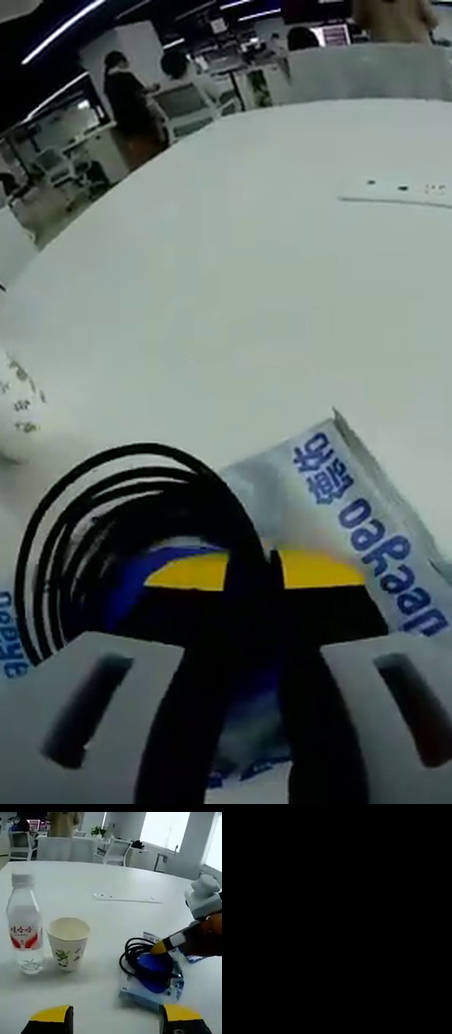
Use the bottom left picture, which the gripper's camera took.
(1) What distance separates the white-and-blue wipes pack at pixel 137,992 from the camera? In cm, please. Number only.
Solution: 26.0
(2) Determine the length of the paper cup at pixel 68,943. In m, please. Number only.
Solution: 0.089
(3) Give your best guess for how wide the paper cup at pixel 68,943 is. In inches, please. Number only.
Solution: 2.4
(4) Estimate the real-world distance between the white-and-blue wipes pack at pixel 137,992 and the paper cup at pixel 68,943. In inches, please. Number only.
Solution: 5.3
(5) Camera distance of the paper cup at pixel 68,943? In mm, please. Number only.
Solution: 246
